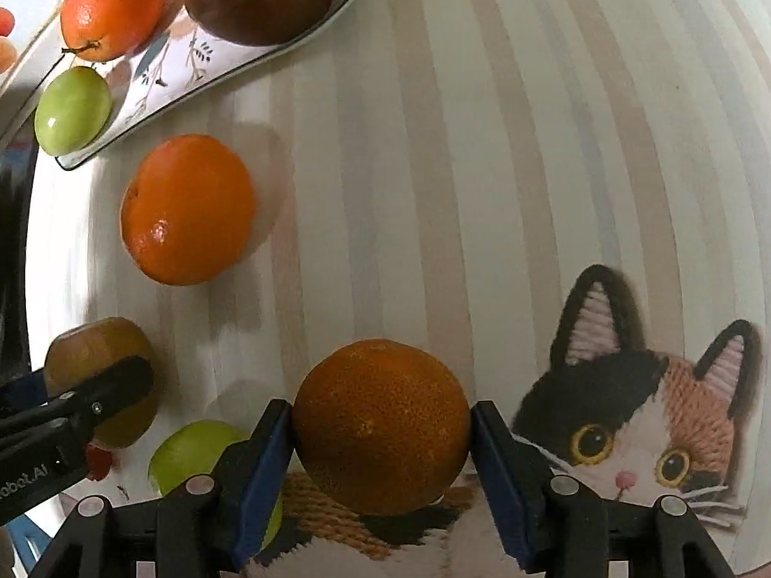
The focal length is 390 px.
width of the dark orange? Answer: ~1.9 in
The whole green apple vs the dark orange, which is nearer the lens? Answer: The dark orange
